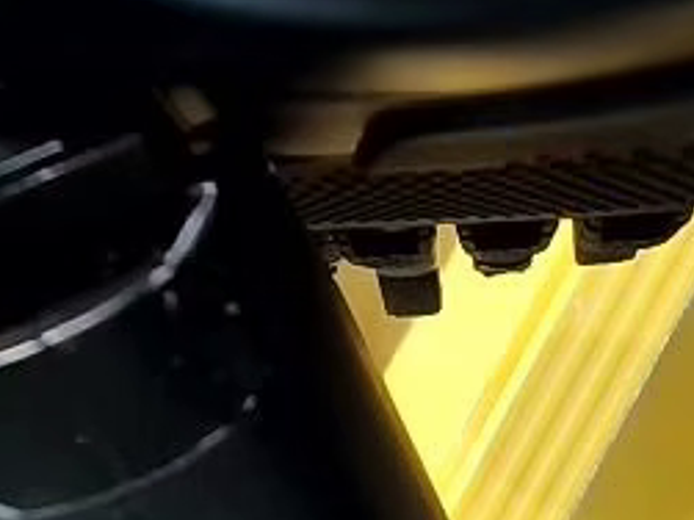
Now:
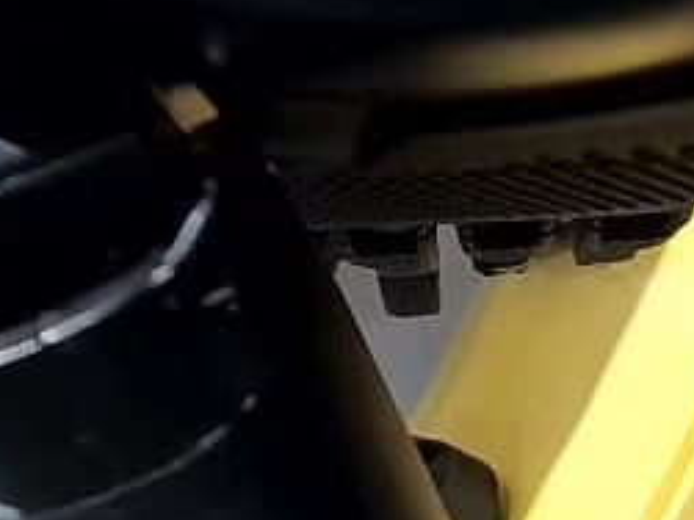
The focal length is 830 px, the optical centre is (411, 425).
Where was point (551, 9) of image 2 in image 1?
on the gripper
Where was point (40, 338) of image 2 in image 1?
on the gripper
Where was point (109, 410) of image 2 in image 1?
on the gripper
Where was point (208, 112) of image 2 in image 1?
on the gripper
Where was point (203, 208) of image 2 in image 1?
on the gripper
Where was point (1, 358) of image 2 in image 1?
on the gripper
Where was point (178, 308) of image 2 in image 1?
on the gripper
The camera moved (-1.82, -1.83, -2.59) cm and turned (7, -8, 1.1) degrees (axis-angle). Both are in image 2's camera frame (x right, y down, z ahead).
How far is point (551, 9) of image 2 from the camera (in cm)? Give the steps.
In image 1: it moves with the camera, so can't triangulate
Estimated depth ≈ 5.7 cm
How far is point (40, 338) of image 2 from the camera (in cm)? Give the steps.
In image 1: it moves with the camera, so can't triangulate
Estimated depth ≈ 6.0 cm
